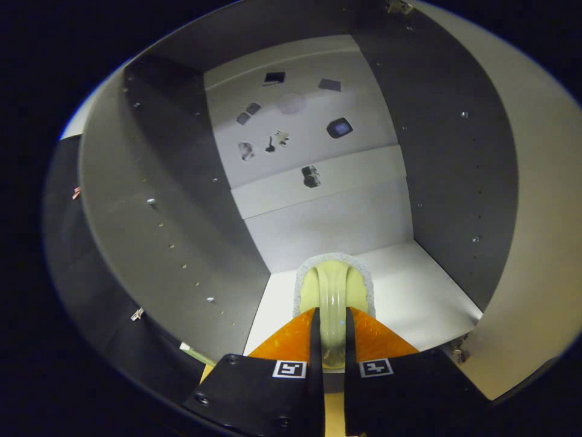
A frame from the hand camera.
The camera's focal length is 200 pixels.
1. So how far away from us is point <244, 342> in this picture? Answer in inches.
about 9.8 in
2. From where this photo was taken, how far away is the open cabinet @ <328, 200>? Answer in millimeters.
about 368 mm
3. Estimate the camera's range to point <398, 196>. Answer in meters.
about 0.345 m
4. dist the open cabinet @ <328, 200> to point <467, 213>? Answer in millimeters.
about 245 mm
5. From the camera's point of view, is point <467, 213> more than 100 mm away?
yep
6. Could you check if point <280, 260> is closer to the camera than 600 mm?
yep
